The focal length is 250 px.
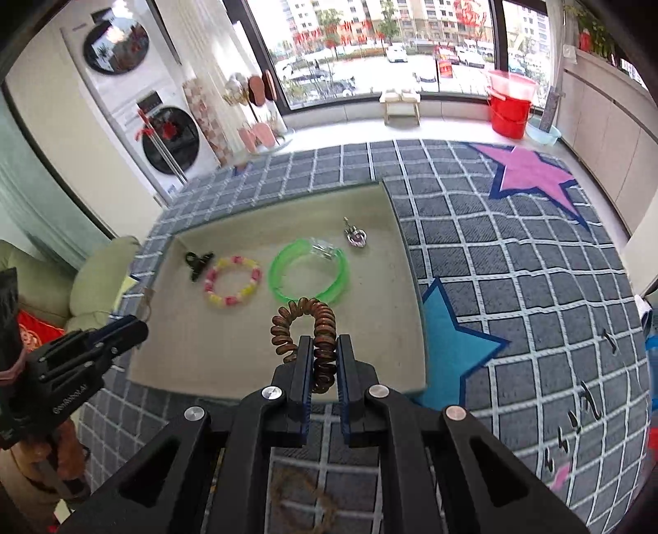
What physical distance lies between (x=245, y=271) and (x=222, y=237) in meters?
0.072

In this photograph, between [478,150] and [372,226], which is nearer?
[372,226]

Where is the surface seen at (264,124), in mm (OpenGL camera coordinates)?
(-401, 1080, -1480)

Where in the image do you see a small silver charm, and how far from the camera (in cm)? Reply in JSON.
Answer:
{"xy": [355, 237], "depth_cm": 24.7}

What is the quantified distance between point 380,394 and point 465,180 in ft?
0.991

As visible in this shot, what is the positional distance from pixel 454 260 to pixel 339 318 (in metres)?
0.121

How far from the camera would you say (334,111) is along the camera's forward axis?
1.620 meters

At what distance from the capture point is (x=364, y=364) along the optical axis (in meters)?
0.092

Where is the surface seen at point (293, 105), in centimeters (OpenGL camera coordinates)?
(-23.0, 140.3, -167.0)

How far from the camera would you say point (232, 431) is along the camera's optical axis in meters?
0.056

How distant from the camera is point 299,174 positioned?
354 millimetres

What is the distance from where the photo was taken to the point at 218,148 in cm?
163.5

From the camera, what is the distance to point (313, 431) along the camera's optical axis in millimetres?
167

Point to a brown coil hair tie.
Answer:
[306, 329]

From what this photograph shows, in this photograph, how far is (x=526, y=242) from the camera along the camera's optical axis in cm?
19.9

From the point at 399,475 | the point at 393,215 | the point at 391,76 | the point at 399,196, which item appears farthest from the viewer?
the point at 391,76

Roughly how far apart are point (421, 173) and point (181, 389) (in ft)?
1.183

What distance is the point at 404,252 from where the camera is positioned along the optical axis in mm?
202
